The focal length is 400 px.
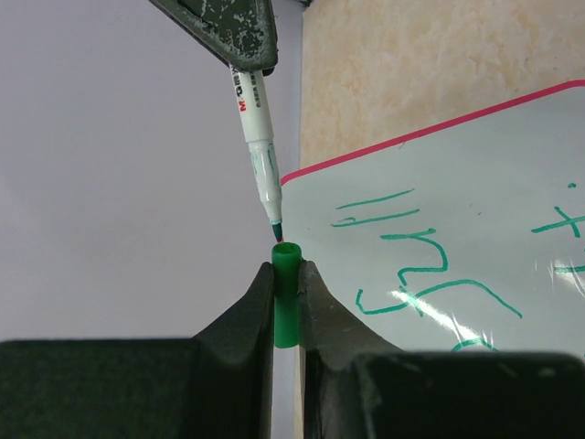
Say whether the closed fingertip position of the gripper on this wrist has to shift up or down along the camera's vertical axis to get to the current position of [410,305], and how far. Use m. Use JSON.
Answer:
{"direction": "down", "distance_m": 0.039}

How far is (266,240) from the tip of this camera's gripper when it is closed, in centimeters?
62.4

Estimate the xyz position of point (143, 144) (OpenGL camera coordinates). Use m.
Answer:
(-0.257, 0.130, -0.675)

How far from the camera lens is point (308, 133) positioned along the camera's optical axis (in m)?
0.767

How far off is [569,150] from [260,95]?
0.870ft

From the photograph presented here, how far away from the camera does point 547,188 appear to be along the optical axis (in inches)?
10.98

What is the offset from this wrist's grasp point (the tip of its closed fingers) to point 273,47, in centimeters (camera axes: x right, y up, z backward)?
(-0.4, 7.2, 2.8)

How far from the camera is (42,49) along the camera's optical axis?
0.609 metres

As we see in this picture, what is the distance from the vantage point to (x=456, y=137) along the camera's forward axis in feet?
1.031

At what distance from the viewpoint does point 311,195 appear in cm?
32.6

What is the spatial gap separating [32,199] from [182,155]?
0.244 meters

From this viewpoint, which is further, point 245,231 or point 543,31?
point 245,231

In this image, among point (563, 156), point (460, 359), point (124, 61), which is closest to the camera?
point (460, 359)

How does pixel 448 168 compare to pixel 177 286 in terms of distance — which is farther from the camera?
pixel 177 286

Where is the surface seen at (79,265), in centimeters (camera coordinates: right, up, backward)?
(-33.4, -7.3, -61.5)

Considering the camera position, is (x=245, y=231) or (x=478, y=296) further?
(x=245, y=231)

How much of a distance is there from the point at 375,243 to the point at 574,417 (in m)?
0.267

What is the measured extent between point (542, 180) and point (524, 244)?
0.052 meters

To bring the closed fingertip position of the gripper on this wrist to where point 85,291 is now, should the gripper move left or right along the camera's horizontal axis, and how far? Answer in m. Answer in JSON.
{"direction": "left", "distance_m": 0.325}

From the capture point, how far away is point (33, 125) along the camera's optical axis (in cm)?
59.6

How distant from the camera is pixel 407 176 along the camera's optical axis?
1.021 ft

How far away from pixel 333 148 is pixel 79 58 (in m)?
0.442

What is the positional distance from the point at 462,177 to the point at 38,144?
23.78 inches

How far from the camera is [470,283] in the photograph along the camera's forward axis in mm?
265

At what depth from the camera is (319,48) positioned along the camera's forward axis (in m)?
0.753

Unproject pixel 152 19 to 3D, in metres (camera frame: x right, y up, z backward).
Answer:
(-0.251, 0.357, -0.698)

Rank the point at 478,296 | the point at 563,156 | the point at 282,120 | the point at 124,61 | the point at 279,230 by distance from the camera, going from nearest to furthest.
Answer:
the point at 279,230
the point at 478,296
the point at 563,156
the point at 124,61
the point at 282,120
